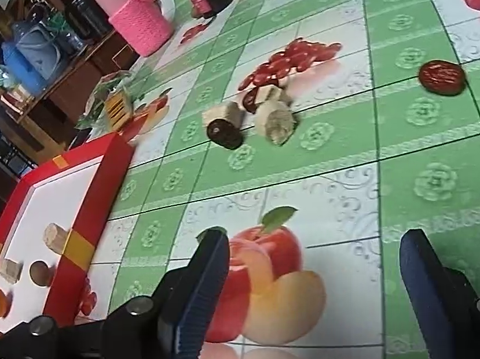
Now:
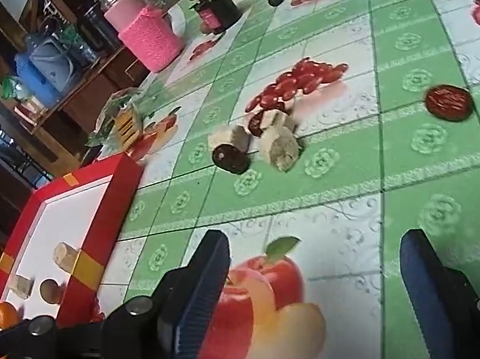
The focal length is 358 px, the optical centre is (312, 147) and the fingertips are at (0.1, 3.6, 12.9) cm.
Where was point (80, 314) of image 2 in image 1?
[71, 298]
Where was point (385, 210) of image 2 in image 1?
[381, 179]
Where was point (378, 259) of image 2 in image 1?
[376, 225]
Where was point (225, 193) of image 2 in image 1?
[219, 168]
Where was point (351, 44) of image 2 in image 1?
[344, 25]
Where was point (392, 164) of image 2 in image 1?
[387, 136]
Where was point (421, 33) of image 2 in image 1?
[413, 15]
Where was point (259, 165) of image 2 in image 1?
[254, 140]
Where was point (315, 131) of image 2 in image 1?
[310, 106]
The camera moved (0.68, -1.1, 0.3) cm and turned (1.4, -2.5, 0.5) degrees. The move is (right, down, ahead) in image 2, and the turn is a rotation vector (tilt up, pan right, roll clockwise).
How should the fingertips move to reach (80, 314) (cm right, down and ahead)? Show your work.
Same point in image 1: (71, 298)
Lens distortion: too large to triangulate
Estimated depth ≈ 22.2 cm
Right of the camera ≈ -19.0 cm
Down from the camera ≈ 13.7 cm
From the fingertips = (right, down, depth) - fingertips = (-19.0, 13.7, 22.2) - (0.1, 3.6, 12.9) = (-19.1, 10.1, 9.3) cm
Between the fingers? no
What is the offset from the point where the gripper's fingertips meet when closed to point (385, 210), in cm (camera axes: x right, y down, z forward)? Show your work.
Same point in image 1: (381, 179)
Lens distortion: too large to triangulate
Estimated depth ≈ 17.0 cm
Right of the camera = (x - centre x) * depth / focal length = (385 - 312) * 17.0 / 358 = 3.5 cm
Down from the camera = (y - centre y) * depth / focal length = (210 - 147) * 17.0 / 358 = 3.0 cm
From the fingertips = (right, down, depth) - fingertips = (3.5, 3.0, 17.0) - (0.1, 3.6, 12.9) = (3.4, -0.6, 4.1) cm
Between the fingers? no
